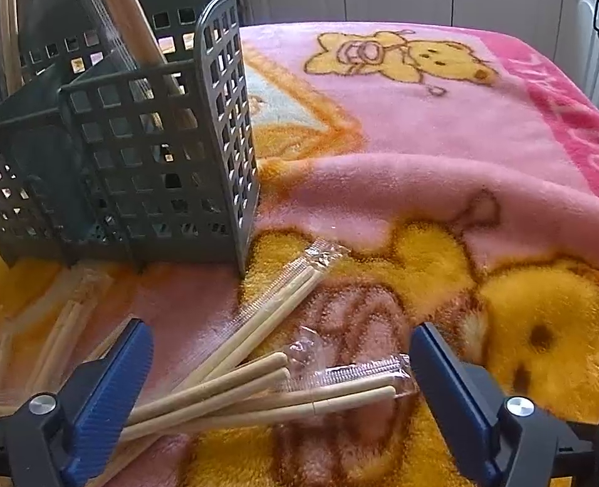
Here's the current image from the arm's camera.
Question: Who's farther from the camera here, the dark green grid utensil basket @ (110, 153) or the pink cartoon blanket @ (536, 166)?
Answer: The pink cartoon blanket.

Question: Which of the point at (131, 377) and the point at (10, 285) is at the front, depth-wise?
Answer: The point at (131, 377).

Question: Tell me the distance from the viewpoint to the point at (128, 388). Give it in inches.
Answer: 3.6 in.

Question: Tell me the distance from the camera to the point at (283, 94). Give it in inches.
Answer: 12.9 in.

